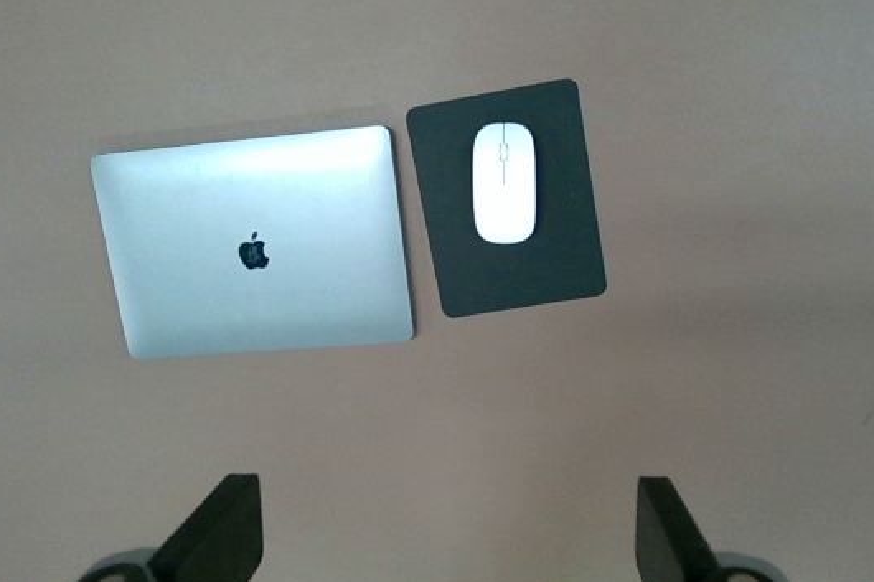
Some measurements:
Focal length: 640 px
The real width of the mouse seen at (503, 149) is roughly 2.3 inches.
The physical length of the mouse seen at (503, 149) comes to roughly 4.4 inches.
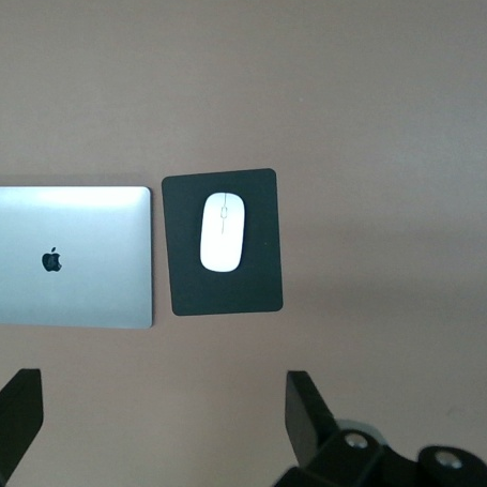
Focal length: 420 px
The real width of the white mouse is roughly 2.3 inches.
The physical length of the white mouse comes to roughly 4.4 inches.
